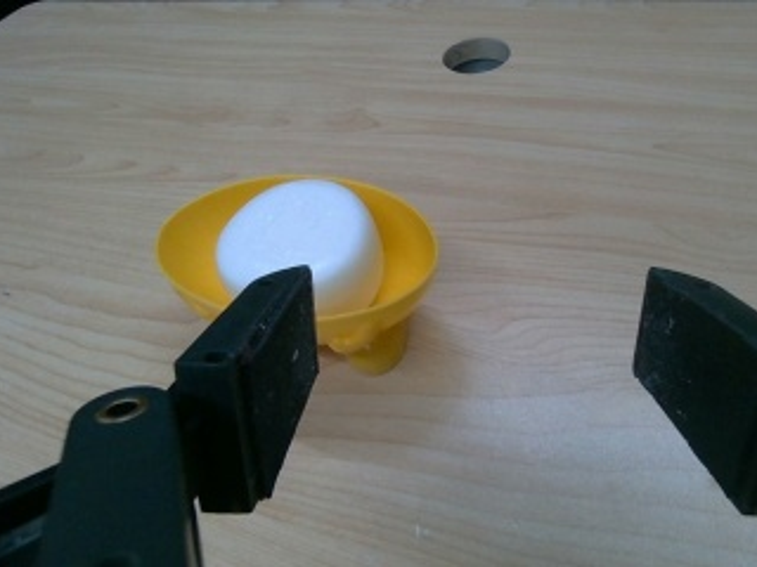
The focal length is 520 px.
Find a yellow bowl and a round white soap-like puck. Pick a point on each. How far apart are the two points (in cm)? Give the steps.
Yellow bowl: at (363, 334), depth: about 19.5 cm
Round white soap-like puck: at (303, 223), depth: about 20.6 cm
Offset in the image plane: about 5.0 cm
Depth offset = 20.6 - 19.5 = 1.1 cm
Distance = sqrt(offset in the image plane^2 + depth offset^2) = sqrt(5.0^2 + 1.1^2) = 5.1 cm
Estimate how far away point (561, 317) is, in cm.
23.5
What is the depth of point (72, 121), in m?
0.404
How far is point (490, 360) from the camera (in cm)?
22.8
